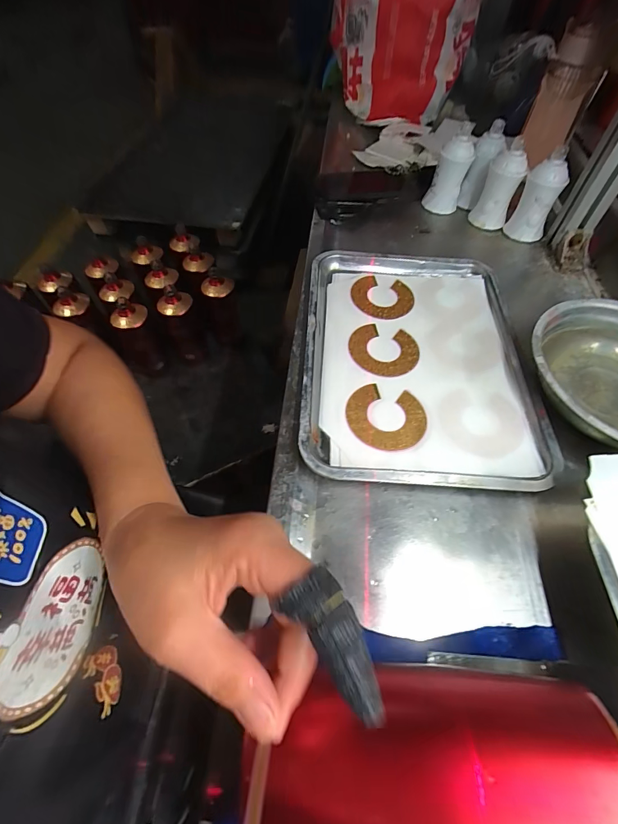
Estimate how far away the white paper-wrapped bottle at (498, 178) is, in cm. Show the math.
Endpoints: (520, 136), (479, 229)
Physical size ≈ 15.9 cm
Apparent size = √((520 - 479)² + (229 - 136)²) = 102 px
Focal length ≈ 370 px
Depth = focal length · physical size / apparent size = 370 · 15.9 / 102 = 57.7 cm
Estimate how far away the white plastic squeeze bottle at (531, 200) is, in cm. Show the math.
Endpoints: (563, 145), (517, 242)
Physical size ≈ 16.0 cm
Apparent size = √((563 - 517)² + (242 - 145)²) = 107 px
Depth = focal length · physical size / apparent size = 370 · 16.0 / 107 = 55.3 cm
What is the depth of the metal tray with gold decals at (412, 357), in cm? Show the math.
Endpoints: (297, 446), (559, 448)
Physical size ≈ 30.9 cm
Apparent size = √((559 - 297)² + (448 - 446)²) = 262 px
Depth = focal length · physical size / apparent size = 370 · 30.9 / 262 = 43.6 cm
